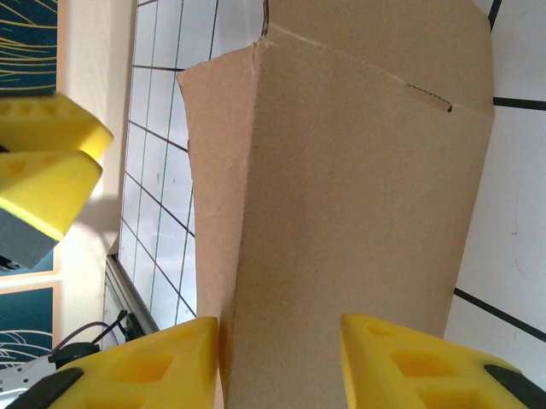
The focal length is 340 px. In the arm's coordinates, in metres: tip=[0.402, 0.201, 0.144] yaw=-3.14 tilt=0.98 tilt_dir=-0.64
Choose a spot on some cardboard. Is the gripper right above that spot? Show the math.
Cardboard: pixel (339, 131)
Spot straight below the gripper: (280, 332)
Gap right in the picture ≈ 0.012 m
Gap up in the picture ≈ 0.056 m
Picture right, in the arm's axes = (cos(yaw), sin(yaw)) = (cos(-3.14), sin(-3.14)) = (-1.000, -0.002)
Picture up, in the arm's axes = (-sin(yaw), cos(yaw)) = (0.002, -1.000)
Move = gap right * picture right + gap up * picture up = 0.012 * (-1.000, -0.002) + 0.056 * (0.002, -1.000) = (-0.012, -0.056) m
New position = tip + move = (0.402, 0.201) + (-0.012, -0.056) = (0.390, 0.145) m
Length of the move = sqrt((-0.012)^2 + (-0.056)^2) = 0.057 m
Lined up (within 0.02 m)? 0.057 >= 0.02, so no
